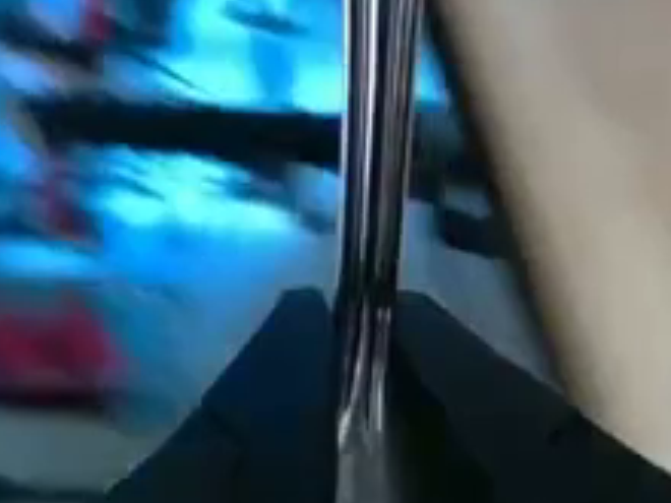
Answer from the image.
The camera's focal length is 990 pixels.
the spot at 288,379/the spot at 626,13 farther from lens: the spot at 626,13
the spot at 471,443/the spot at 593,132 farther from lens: the spot at 593,132
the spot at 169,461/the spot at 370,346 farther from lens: the spot at 370,346
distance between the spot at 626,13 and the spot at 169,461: 52.8 cm
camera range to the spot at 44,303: 237.2 cm
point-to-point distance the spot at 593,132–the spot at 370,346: 49.7 cm
